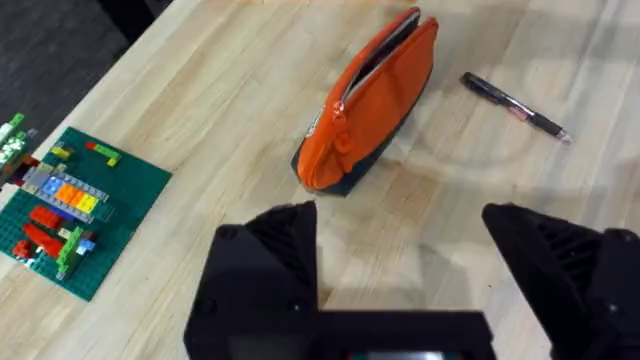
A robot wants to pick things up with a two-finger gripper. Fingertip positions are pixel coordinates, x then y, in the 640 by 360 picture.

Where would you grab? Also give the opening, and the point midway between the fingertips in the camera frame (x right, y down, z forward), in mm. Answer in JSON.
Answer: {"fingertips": [[99, 164], [114, 143]], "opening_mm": 31, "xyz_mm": [-257, -36, 445]}

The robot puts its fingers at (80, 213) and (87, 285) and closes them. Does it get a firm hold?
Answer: No

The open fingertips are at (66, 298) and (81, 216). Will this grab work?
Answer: No

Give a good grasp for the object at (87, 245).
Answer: [[51, 242], [122, 253]]

